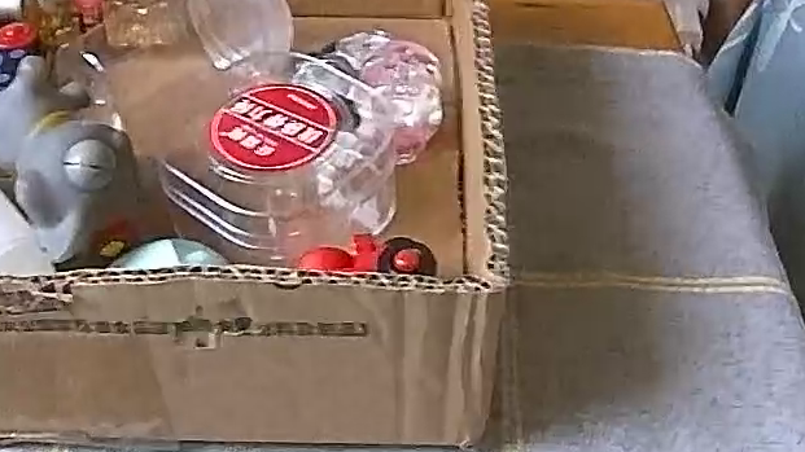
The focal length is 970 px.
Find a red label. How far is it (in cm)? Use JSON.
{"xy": [276, 144], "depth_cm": 31.6}
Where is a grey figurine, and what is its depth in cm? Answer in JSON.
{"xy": [56, 157], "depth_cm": 29.6}
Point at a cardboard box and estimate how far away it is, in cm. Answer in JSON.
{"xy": [121, 351], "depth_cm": 26.3}
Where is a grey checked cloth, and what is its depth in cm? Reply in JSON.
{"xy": [625, 338], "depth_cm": 34.0}
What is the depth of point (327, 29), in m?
0.451
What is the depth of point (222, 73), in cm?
41.8
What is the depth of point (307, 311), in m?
0.251
